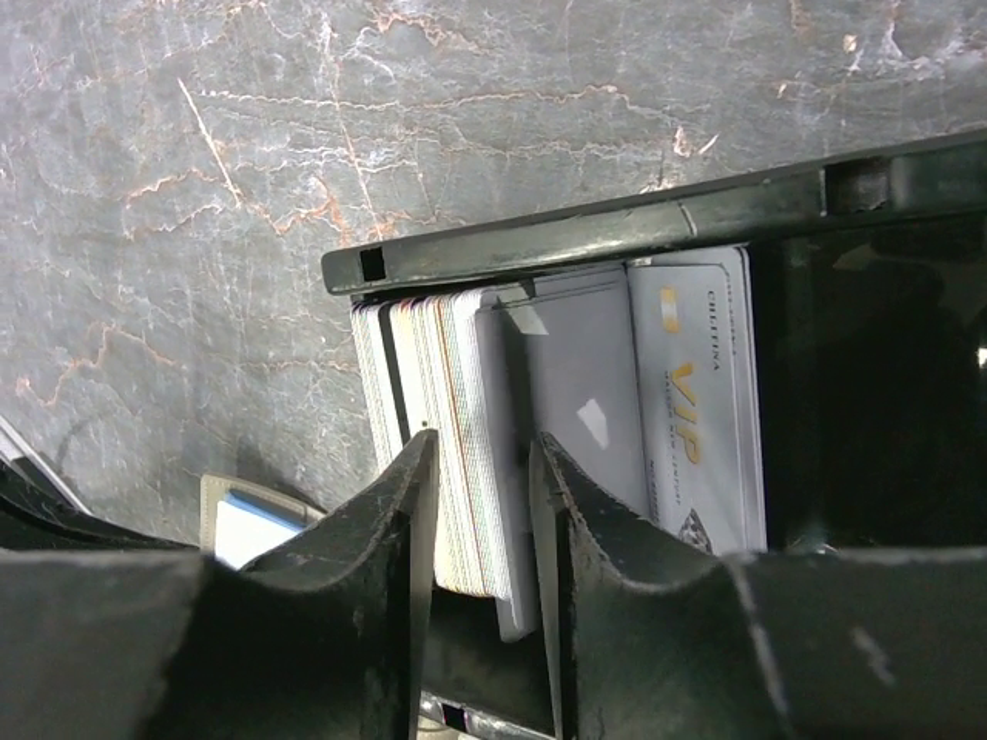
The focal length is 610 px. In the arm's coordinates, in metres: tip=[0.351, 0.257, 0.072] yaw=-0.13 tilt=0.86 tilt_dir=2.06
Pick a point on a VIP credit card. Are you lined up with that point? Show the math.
VIP credit card: at (694, 339)
Going straight down, the gripper lands at: (482, 443)
Gap right in the picture ≈ 0.043 m
Gap up in the picture ≈ 0.026 m
Picture right, in the arm's axes = (cos(yaw), sin(yaw)) = (cos(-0.13), sin(-0.13)) = (0.992, -0.130)
Picture up, in the arm's axes = (-sin(yaw), cos(yaw)) = (0.130, 0.992)
Move = gap right × picture right + gap up × picture up = 0.043 × (0.992, -0.130) + 0.026 × (0.130, 0.992) = (0.046, 0.020) m
Target = tip + move = (0.351, 0.257) + (0.046, 0.020) = (0.397, 0.277) m
Distance to move = √(0.046² + 0.020²) = 0.050 m
Lined up (within 0.02 m)? 0.050 ≥ 0.02, so no
